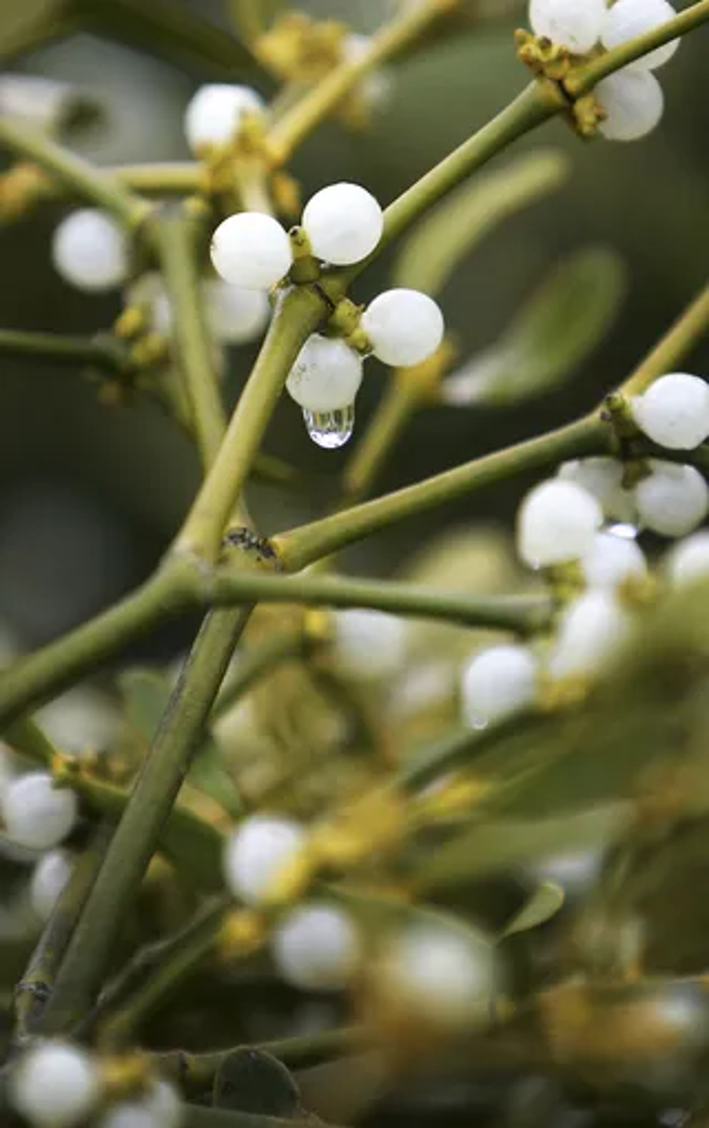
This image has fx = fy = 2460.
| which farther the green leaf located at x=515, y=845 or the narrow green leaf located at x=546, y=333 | the narrow green leaf |
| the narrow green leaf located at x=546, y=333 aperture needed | 1.1 cm |
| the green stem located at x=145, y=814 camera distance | 22.0 cm |
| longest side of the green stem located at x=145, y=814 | 4.0 cm |
